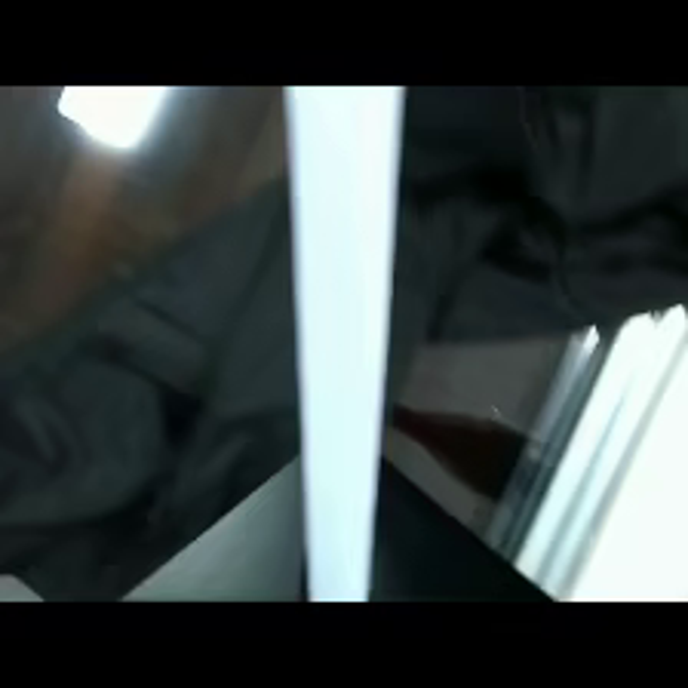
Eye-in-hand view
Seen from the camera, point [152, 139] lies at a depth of 437 mm.
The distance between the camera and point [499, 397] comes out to 462 mm.
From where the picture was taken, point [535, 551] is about 473 mm away.
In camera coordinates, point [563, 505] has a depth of 470 mm.
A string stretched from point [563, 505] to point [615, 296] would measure 136 mm.
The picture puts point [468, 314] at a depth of 453 mm.
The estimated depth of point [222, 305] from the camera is 432 mm.
